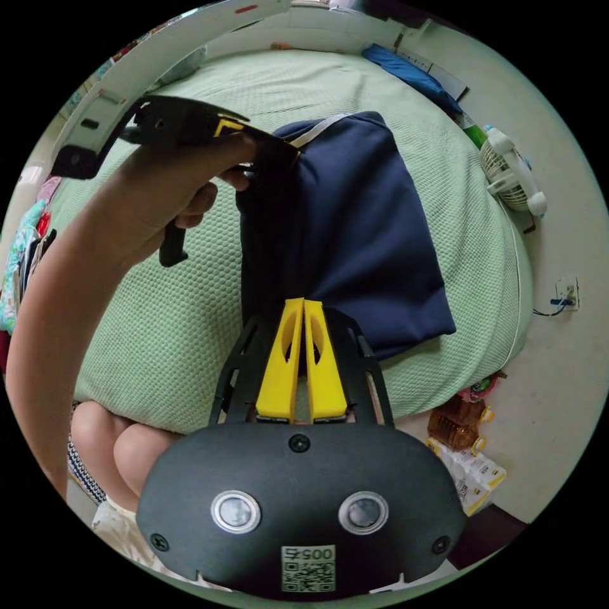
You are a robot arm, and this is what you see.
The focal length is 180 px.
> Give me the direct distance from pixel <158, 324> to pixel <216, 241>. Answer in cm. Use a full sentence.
The distance separating pixel <158, 324> and pixel <216, 241> is roughly 15.1cm.
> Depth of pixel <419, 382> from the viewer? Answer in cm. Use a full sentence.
The image puts pixel <419, 382> at a depth of 25.3cm.
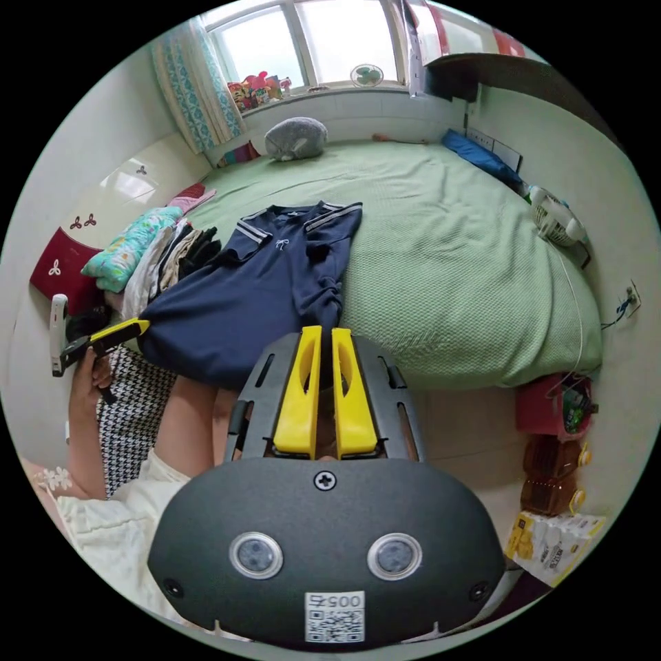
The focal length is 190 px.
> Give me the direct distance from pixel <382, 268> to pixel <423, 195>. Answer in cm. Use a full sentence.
The distance separating pixel <382, 268> and pixel <423, 195> is roughly 44.4cm.
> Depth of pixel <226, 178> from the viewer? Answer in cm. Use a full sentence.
The image puts pixel <226, 178> at a depth of 114.8cm.
